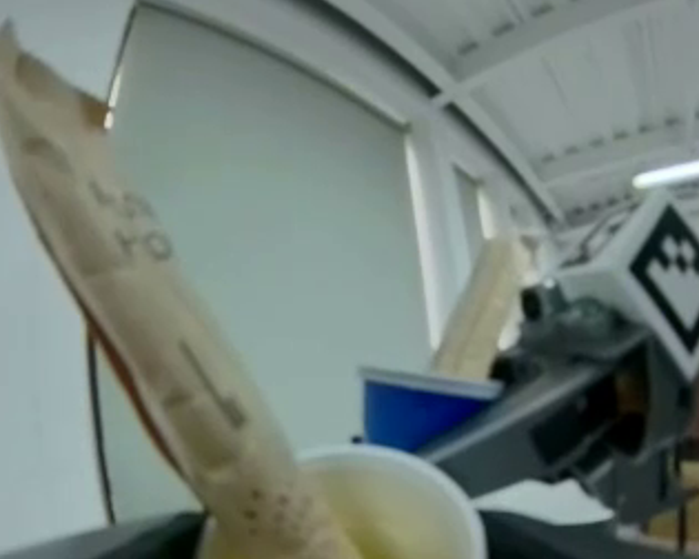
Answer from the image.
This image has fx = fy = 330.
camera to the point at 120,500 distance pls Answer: 553 mm.
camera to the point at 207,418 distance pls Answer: 56 mm.
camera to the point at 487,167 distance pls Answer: 2461 mm.
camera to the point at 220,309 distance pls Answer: 905 mm.
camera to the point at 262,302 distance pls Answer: 1019 mm.
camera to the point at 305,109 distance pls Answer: 1404 mm.
